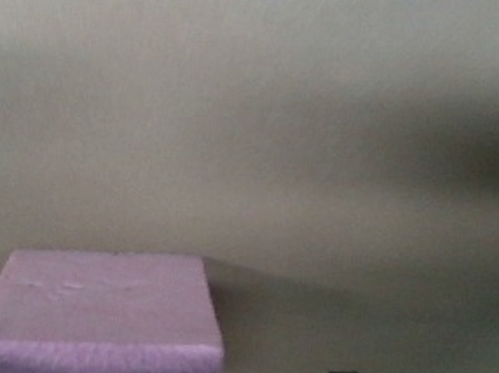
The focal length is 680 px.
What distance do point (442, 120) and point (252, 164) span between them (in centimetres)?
6.1

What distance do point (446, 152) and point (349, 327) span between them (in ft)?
0.210

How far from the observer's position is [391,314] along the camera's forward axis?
0.230m

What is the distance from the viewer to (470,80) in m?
0.215

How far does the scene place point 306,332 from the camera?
0.226 meters

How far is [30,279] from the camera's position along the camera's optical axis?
0.589ft

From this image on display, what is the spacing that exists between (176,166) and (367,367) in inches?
3.67

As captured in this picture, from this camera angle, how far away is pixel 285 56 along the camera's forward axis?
0.669 feet

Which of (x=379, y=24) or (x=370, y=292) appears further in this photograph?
(x=370, y=292)

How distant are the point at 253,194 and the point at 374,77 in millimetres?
51

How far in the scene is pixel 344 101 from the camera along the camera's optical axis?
21.0 cm

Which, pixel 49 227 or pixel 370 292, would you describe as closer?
pixel 49 227

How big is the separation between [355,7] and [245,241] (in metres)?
0.079

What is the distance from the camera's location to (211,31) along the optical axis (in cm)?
19.9

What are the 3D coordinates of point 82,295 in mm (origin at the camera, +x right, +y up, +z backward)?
(-43, -28, -174)

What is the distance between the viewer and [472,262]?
230 mm

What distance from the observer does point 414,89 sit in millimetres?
213

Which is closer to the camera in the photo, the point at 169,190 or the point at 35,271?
the point at 35,271

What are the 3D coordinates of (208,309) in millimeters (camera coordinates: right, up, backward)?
(-11, -31, -175)

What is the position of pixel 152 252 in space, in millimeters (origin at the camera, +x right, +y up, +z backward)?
(-31, -20, -212)

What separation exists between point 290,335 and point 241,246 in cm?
3.5
